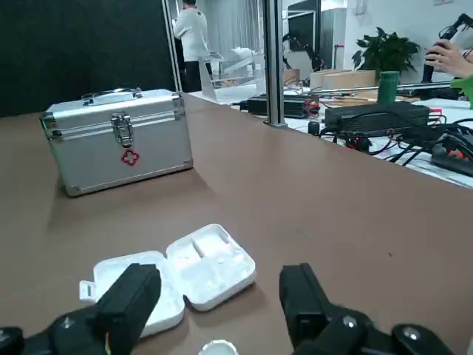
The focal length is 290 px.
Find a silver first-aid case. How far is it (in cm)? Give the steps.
Position in the image: (114, 138)
Opposite edges: (52, 152), (186, 120)
Apparent size = √((186 - 52)² + (152 - 120)²) = 138 px
Actual size ≈ 24.3 cm
Distance from the camera = focal length × actual size / apparent size = 290 × 24.3 / 138 = 51.1 cm
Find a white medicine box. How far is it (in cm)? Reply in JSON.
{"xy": [205, 268], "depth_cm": 30.5}
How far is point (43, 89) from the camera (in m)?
1.529
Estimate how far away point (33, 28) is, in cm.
144.1
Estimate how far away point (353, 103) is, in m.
1.127
